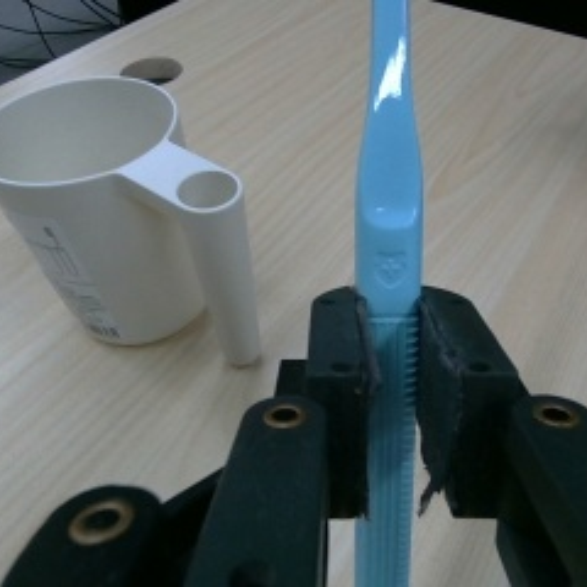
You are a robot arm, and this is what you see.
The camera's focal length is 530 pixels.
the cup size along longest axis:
13.8 cm.
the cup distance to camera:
19.1 cm.
